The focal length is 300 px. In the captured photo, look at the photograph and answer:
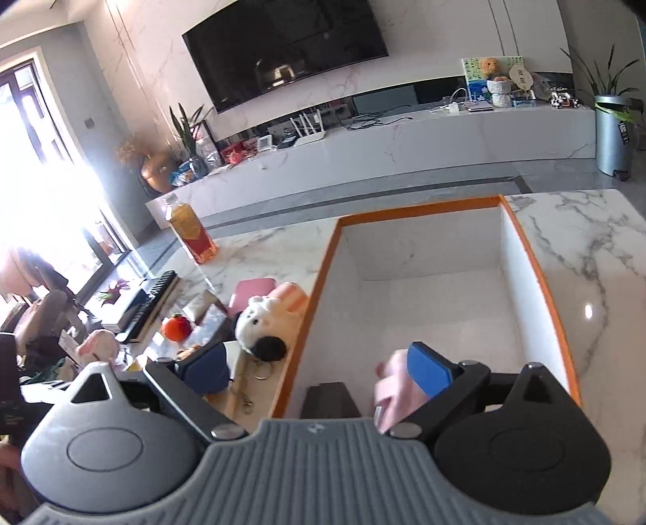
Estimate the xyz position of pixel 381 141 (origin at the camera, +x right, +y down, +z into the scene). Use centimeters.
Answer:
(34.3, -71.5, 152.4)

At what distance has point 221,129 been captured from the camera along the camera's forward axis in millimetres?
1957

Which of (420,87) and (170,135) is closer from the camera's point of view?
(420,87)

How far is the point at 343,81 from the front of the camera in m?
1.549

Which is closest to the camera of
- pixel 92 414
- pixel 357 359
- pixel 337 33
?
pixel 92 414

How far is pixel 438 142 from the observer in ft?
4.697

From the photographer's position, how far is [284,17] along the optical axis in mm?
1262

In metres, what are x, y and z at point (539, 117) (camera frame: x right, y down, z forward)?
(1.167, -0.817, 1.125)

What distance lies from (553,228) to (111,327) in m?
0.868

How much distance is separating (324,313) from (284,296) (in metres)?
0.100

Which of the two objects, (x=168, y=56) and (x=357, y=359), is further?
(x=168, y=56)

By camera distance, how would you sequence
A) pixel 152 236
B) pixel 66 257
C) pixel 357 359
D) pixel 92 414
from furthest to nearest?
pixel 152 236
pixel 66 257
pixel 357 359
pixel 92 414

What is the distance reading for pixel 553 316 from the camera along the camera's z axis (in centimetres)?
17.0

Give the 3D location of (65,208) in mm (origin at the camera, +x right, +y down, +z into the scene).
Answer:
(-2114, -529, 1834)

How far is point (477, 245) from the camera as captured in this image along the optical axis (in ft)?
1.154

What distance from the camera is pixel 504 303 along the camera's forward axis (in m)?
0.317

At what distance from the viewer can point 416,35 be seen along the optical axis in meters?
1.233

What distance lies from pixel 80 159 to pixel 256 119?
1.575 metres

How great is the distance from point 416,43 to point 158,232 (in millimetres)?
2486

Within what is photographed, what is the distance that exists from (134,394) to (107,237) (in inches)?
120.59

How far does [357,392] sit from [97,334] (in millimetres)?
476

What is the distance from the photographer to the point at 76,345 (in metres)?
0.476

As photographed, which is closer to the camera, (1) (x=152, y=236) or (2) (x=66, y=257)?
(2) (x=66, y=257)
